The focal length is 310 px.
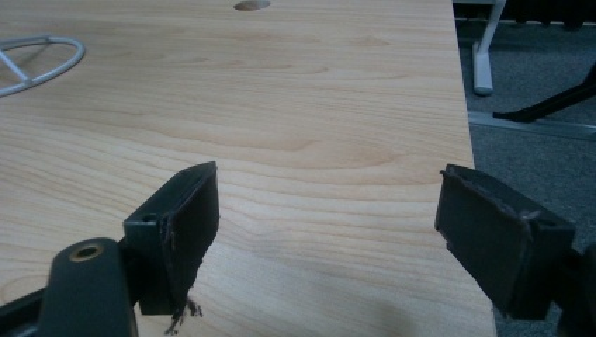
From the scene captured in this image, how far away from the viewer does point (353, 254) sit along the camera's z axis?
0.135 metres

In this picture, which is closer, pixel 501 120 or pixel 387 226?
pixel 387 226

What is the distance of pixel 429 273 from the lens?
0.416 ft

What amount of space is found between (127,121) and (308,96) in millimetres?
136

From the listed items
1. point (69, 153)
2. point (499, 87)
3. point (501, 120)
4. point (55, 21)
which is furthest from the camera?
point (499, 87)

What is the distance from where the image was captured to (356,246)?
0.138 metres

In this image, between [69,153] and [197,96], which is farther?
[197,96]

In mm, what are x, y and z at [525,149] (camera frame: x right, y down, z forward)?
(764, -63, 1019)

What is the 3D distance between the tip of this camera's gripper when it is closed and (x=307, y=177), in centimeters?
5.9

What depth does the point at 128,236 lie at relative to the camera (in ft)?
0.209

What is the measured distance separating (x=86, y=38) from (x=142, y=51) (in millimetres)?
99

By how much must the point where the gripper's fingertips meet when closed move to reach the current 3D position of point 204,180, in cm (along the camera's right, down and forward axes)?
(-3.5, -0.3, -2.7)

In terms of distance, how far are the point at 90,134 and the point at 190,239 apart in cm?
18.9

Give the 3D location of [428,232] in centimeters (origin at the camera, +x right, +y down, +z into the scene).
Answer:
(6.0, 3.0, 14.1)

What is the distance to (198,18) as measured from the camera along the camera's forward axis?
38.2cm

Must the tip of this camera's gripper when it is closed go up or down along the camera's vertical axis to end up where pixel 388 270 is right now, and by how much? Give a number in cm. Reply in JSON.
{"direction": "down", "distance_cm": 3.7}

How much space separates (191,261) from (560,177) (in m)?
1.182

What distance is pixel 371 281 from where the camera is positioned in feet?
0.413

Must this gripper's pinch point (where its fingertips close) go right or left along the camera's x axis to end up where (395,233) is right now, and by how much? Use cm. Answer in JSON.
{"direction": "right", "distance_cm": 3.7}

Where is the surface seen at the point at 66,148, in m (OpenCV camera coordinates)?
(-0.156, -0.014, 0.204)

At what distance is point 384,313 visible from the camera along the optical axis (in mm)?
116

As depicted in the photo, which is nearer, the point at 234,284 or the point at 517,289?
the point at 517,289

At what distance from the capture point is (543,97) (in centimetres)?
122.4

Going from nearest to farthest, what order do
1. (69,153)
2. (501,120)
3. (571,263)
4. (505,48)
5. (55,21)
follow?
(571,263), (69,153), (55,21), (501,120), (505,48)

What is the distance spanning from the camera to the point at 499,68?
1.416m

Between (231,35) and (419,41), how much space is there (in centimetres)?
19.6

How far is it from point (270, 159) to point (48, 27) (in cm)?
41.5
